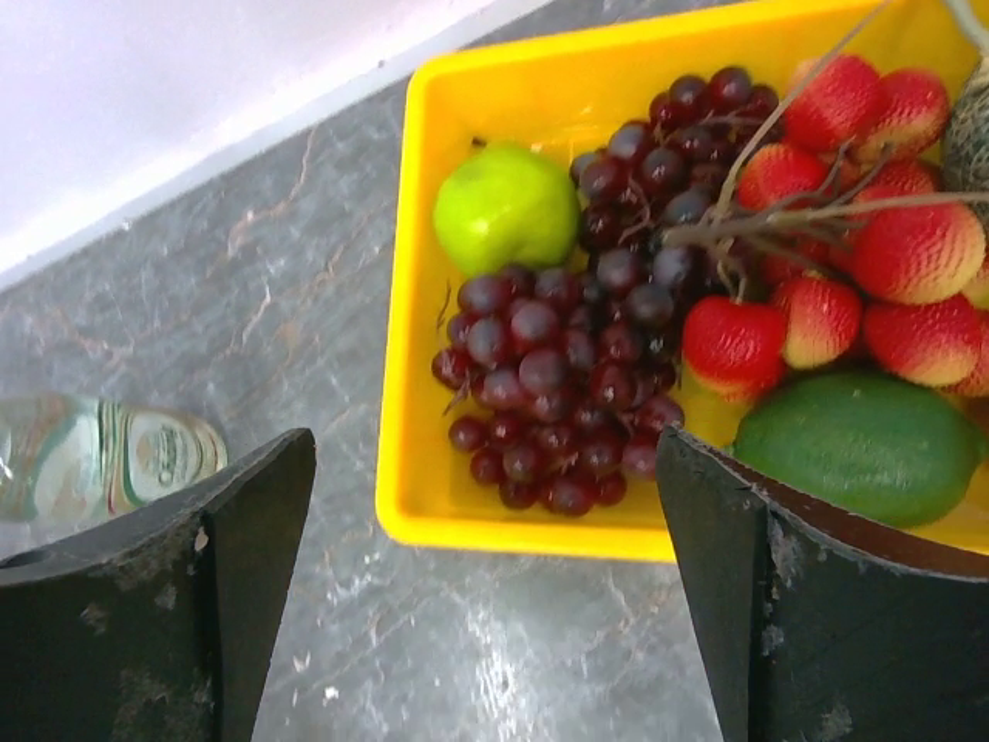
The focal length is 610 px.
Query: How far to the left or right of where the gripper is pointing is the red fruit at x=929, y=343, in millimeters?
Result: 164 millimeters right.
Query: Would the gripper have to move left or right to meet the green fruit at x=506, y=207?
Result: Right.
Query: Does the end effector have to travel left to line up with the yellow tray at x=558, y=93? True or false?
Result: False.
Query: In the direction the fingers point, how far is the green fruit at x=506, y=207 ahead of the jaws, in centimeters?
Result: About 15.9 centimeters.
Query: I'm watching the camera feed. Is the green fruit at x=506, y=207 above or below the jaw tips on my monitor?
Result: Above.
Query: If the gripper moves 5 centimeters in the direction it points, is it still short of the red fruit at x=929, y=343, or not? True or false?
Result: True.
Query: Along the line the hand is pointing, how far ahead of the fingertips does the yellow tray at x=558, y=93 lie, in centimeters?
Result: About 23.3 centimeters.
